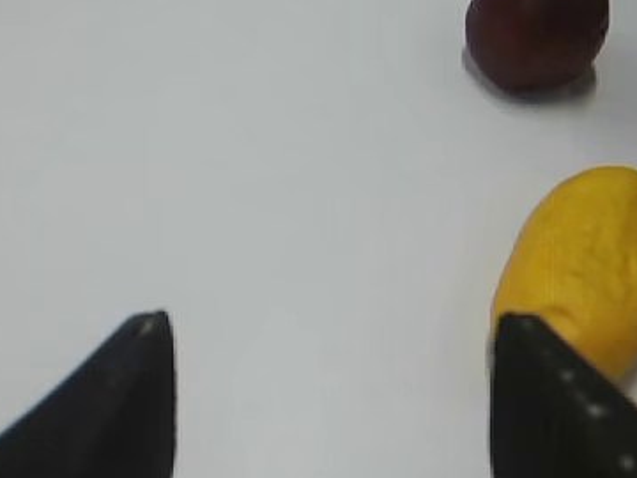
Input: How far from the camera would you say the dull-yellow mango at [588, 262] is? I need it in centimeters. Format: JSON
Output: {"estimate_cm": 33.9}
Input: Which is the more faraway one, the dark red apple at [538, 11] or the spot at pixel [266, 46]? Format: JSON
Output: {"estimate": "spot at pixel [266, 46]"}
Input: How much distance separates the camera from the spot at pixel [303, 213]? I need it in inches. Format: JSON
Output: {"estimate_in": 16.0}
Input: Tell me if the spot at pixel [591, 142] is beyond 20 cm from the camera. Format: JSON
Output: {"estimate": true}
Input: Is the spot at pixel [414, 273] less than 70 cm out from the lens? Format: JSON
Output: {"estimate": true}
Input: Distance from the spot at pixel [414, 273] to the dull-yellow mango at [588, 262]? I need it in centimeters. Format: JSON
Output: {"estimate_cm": 8.0}
